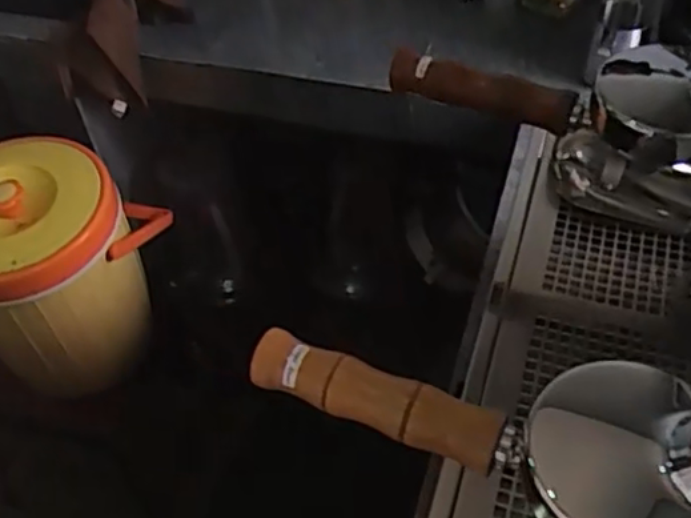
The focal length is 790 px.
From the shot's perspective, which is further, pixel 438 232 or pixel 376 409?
pixel 438 232

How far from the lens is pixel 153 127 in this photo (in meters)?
1.300

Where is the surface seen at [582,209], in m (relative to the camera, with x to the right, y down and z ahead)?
(0.204, -0.043, 0.684)

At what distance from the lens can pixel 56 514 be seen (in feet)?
5.090

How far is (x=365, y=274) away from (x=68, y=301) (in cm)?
61.5

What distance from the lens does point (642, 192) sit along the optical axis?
688 millimetres

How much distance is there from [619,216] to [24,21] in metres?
1.004

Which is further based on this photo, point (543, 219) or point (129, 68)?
point (129, 68)

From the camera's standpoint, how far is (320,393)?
424mm

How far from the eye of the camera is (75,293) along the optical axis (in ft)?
3.914

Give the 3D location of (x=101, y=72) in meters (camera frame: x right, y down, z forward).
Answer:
(-0.362, -0.277, 1.156)

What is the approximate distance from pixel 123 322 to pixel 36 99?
1.336 ft

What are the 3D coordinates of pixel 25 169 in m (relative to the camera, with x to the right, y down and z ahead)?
(-0.506, -0.141, 1.230)

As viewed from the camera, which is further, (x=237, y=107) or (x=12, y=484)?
(x=12, y=484)

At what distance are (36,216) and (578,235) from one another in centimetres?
83.4

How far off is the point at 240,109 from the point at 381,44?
0.790 ft

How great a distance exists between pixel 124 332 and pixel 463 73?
968 millimetres

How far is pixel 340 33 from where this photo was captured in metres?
1.144

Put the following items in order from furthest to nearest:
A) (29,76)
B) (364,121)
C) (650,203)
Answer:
(29,76)
(364,121)
(650,203)

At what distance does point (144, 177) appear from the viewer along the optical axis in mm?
1404

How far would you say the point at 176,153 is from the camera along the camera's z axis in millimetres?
1348

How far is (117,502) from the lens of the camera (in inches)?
62.27

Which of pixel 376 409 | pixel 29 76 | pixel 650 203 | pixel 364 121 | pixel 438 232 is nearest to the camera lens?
pixel 376 409
